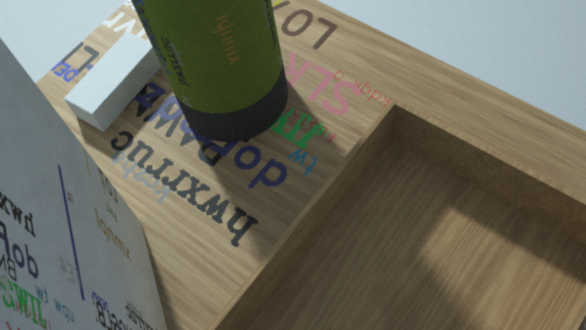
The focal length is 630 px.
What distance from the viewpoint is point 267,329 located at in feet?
1.362

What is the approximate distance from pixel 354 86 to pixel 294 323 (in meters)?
0.197

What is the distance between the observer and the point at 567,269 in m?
0.413

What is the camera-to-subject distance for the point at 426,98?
49.5cm

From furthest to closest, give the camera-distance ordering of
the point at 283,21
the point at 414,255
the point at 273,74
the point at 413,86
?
the point at 283,21 > the point at 413,86 > the point at 273,74 > the point at 414,255

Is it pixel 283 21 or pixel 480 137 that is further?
pixel 283 21

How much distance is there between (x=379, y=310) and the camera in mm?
413

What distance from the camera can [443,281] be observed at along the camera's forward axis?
418 mm

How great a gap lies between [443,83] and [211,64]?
193 mm

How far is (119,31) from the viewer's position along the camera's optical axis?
1.860 feet

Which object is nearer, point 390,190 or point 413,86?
point 390,190

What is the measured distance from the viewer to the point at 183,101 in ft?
1.524

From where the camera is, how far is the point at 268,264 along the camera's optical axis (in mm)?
387

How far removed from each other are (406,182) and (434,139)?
0.132 ft

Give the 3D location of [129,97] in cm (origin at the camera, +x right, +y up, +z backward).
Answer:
(-13.5, 5.5, -52.2)

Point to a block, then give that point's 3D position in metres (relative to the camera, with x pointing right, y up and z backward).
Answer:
(114,81), at (-0.143, 0.067, -0.505)

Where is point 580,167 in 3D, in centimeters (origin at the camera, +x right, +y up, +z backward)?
(20.5, -0.2, -45.1)

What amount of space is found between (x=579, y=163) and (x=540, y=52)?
1280 millimetres
